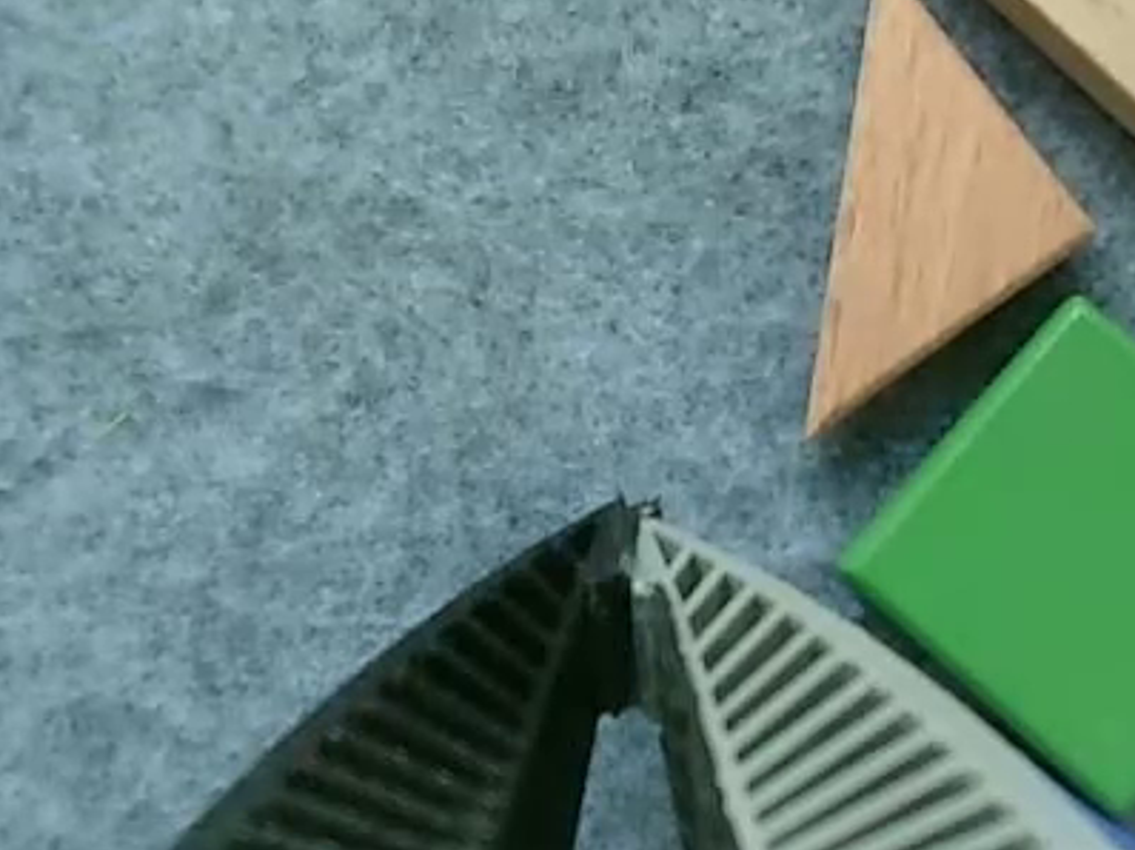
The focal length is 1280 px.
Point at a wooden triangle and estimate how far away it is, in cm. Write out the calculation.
Position in the image: (933, 198)
Opposite edges: (838, 195), (1092, 235)
Size in the image = sqrt((1092 - 838)^2 + (235 - 195)^2) = 257 px
Actual size ≈ 2.4 cm
Depth = focal length * actual size / size in the image = 1280 * 2.4 / 257 = 12.0 cm
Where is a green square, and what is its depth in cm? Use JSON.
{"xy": [1105, 540], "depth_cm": 11.5}
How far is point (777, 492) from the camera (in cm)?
13.0
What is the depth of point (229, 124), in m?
0.140
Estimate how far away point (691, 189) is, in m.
0.133
